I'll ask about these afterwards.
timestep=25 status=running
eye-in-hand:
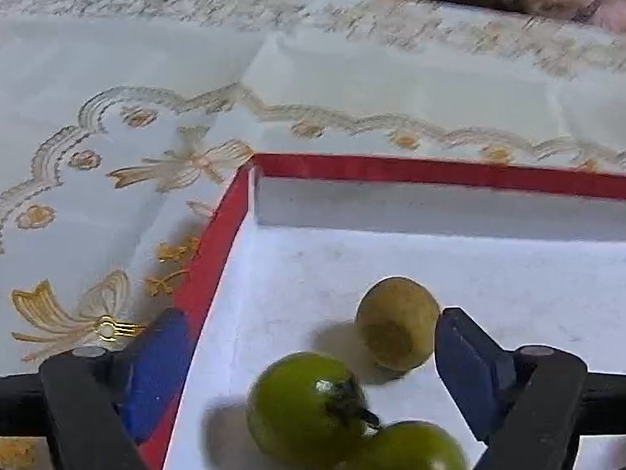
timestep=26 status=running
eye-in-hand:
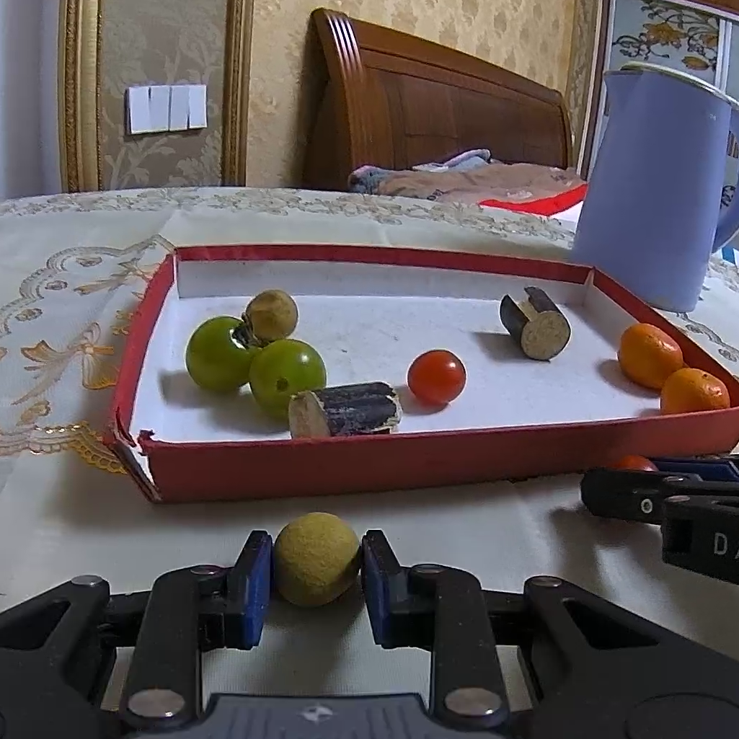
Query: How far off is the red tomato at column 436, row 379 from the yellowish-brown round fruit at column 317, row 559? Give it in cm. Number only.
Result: 13.2
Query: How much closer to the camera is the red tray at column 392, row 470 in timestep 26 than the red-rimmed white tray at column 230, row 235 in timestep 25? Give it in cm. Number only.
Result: 3.3
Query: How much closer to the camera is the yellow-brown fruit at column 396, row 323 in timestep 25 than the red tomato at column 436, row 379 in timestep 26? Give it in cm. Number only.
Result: 5.2
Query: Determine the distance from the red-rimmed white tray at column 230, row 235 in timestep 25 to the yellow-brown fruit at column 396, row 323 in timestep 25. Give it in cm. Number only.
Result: 7.1
